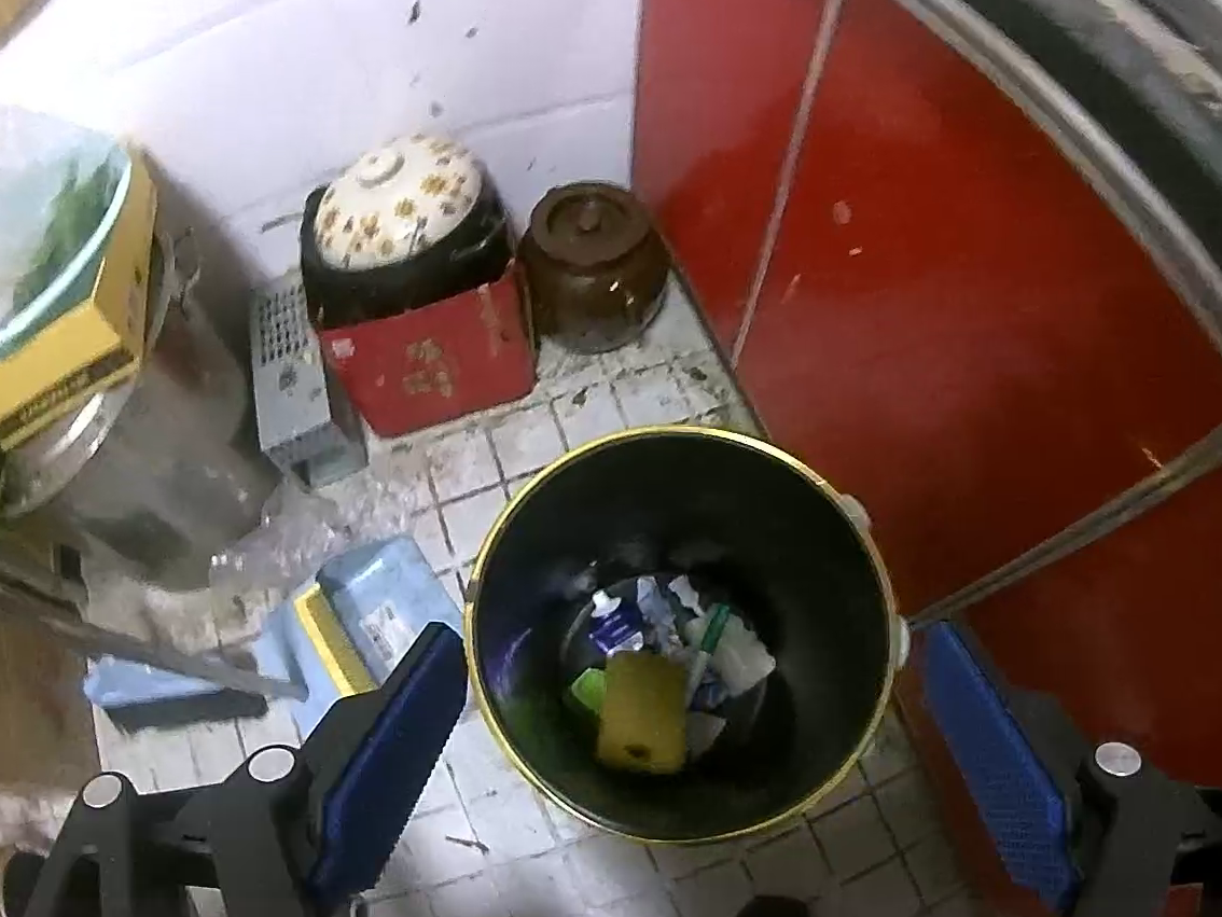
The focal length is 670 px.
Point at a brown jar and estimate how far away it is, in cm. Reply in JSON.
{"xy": [595, 274], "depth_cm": 84.3}
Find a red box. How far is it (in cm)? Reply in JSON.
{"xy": [421, 321], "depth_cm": 72.4}
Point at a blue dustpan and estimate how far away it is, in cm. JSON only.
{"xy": [363, 605], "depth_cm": 77.8}
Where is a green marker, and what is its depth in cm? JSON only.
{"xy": [710, 637], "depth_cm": 55.1}
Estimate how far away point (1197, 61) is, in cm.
21.4
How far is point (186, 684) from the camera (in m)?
0.661
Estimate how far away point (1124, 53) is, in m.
0.211
